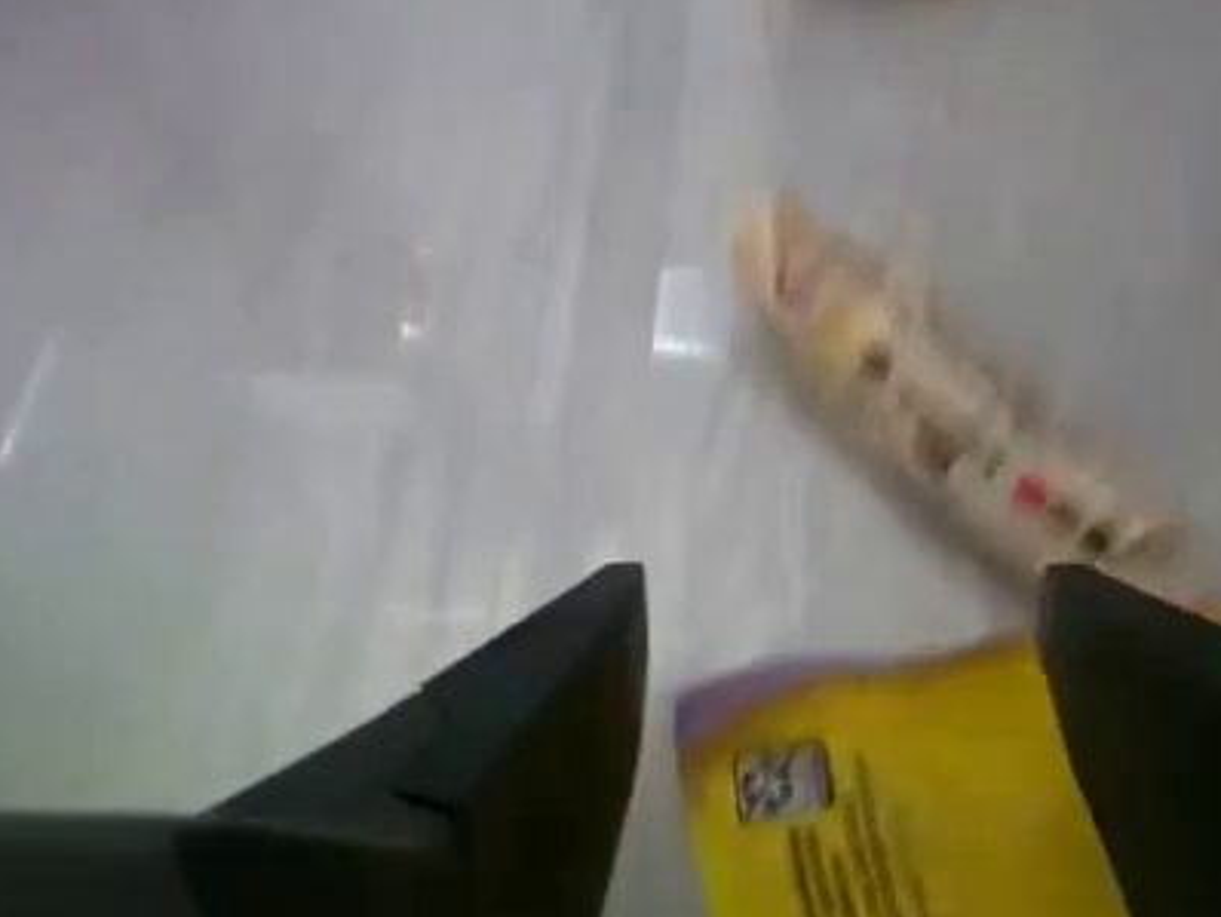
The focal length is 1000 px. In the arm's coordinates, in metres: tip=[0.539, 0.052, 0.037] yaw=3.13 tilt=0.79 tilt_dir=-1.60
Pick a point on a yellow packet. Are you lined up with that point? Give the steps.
Yellow packet: pixel (878, 841)
Spot straight below the gripper: (832, 677)
Error right in the image ≈ 0.005 m
Error up in the image ≈ -0.020 m
Image right, in the arm's axes = (cos(yaw), sin(yaw)) = (cos(3.13), sin(3.13)) = (-1.000, 0.012)
Image up, in the arm's axes = (-sin(yaw), cos(yaw)) = (-0.012, -1.000)
Move = error right · image right + error up · image up = 0.005 · (-1.000, 0.012) + (-0.020) · (-0.012, -1.000) = (-0.005, 0.020) m
Goal = tip + move = (0.539, 0.052) + (-0.005, 0.020) = (0.534, 0.072) m
Distance to move = √((-0.005)² + 0.020²) = 0.021 m
Lined up (within 0.02 m)? 0.021 ≥ 0.02, so no
